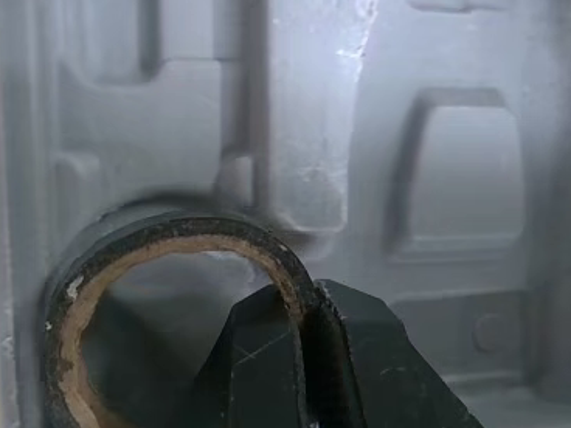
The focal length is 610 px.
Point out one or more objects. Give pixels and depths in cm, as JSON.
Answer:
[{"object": "black tape roll", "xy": [110, 351], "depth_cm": 9.6}]

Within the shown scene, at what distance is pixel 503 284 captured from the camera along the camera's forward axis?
12.5cm

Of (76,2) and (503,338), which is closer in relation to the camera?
(76,2)

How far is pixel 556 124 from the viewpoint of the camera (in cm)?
12.8

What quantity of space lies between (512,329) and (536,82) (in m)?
0.050

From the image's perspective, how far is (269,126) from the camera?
0.109m

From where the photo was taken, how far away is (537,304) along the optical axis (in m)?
0.128

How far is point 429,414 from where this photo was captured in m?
0.066

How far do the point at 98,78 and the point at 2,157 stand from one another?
21 mm

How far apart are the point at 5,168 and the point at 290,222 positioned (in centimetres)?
4.8

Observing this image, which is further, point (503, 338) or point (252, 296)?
point (503, 338)

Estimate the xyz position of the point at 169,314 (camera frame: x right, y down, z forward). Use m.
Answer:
(-0.019, 0.017, 0.099)

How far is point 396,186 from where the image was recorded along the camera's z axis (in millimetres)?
117

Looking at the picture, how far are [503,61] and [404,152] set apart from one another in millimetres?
29

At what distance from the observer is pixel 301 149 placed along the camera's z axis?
11.0 cm

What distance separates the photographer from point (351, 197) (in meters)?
0.115

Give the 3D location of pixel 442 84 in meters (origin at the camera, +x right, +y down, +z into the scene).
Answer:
(0.030, -0.025, 0.121)
